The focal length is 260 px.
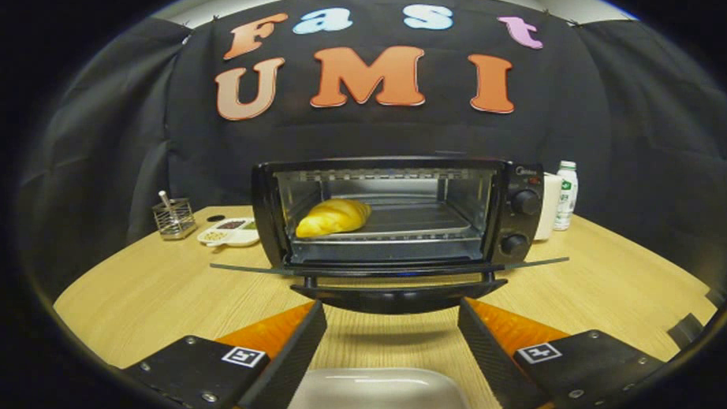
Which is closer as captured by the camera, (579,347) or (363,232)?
(579,347)

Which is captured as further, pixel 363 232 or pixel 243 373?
pixel 363 232

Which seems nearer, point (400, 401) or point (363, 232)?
point (400, 401)

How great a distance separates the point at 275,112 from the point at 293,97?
98 mm

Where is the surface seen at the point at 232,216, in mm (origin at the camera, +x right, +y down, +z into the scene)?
(-404, 36, 719)

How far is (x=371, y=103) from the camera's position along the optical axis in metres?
0.87

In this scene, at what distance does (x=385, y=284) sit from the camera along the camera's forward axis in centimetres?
33.6

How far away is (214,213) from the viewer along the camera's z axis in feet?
2.53

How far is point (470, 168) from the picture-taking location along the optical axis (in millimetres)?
278

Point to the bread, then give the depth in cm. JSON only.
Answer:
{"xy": [332, 217], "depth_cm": 32.5}

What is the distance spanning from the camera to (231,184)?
3.437 ft

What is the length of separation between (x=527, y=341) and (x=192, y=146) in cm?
134.2

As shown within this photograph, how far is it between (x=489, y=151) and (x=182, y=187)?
140.1cm

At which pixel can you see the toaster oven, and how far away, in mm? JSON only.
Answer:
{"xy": [397, 212], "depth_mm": 434}

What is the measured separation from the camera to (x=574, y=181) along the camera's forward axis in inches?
17.51

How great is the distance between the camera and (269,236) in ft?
1.05

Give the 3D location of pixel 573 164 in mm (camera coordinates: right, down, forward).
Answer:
(490, -119, 454)

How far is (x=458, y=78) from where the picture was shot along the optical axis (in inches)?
31.41

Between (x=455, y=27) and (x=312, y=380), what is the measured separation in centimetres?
117.9
